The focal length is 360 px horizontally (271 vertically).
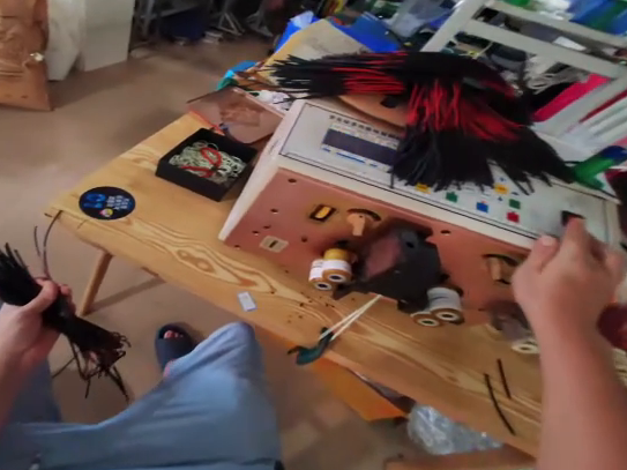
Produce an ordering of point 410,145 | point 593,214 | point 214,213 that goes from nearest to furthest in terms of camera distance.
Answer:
1. point 410,145
2. point 593,214
3. point 214,213

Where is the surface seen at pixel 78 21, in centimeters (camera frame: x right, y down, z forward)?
(-130.2, -159.5, 154.3)

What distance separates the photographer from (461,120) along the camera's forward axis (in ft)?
1.65

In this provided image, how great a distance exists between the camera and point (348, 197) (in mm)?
472

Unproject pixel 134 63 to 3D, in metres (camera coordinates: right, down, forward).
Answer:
(-1.259, -1.633, 2.166)

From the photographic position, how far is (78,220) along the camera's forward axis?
53.8 cm

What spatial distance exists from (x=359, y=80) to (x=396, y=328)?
1.803ft

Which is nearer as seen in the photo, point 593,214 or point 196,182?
point 593,214

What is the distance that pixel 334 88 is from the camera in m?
0.50

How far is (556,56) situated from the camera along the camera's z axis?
0.77 m

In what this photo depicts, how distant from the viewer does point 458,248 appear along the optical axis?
0.54m

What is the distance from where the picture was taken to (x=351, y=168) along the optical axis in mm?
474

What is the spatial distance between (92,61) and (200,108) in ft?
5.95

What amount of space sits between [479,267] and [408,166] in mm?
205

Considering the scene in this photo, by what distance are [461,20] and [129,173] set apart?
758 millimetres

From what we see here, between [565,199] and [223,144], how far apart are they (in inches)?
23.82

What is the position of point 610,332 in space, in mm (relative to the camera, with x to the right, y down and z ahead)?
(539, 223, 941)

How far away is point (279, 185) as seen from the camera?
458 millimetres

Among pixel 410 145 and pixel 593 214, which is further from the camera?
pixel 593 214

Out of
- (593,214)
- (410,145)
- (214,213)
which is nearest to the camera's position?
(410,145)

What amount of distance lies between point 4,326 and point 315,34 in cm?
117.8

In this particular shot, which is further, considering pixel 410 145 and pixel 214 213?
pixel 214 213

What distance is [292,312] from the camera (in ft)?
2.08
